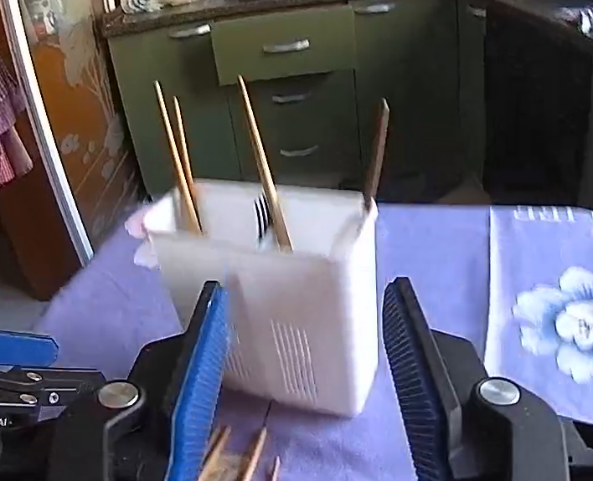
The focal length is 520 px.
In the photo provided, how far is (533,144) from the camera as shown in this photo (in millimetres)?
1288

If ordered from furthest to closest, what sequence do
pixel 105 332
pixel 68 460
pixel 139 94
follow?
pixel 139 94
pixel 105 332
pixel 68 460

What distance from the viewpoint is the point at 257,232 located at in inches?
13.60

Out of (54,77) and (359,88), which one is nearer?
(54,77)

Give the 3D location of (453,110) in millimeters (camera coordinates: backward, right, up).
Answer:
(-1877, 607, 489)

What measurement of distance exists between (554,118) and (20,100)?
4.615 feet

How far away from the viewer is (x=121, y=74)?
1.757 metres

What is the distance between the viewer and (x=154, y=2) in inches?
71.07

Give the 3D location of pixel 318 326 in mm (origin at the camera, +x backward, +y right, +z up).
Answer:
(-310, 13, -52)

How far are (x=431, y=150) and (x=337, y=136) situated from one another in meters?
0.385

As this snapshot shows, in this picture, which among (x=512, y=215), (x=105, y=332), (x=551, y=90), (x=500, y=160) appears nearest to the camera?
(x=105, y=332)

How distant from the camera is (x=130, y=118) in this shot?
186.0 cm

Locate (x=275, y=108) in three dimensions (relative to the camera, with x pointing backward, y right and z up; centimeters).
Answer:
(-185.6, -7.9, 48.5)

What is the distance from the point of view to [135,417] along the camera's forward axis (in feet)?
0.261

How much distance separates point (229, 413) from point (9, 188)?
4.405ft

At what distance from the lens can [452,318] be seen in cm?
43.5

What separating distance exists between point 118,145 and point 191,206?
5.431 ft

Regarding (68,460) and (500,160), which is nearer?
(68,460)

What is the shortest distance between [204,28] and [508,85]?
3.384ft

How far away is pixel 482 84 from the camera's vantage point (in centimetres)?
157.4

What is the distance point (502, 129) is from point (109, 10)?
1.516m

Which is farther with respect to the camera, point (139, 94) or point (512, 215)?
point (139, 94)

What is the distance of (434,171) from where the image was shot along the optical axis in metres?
2.027
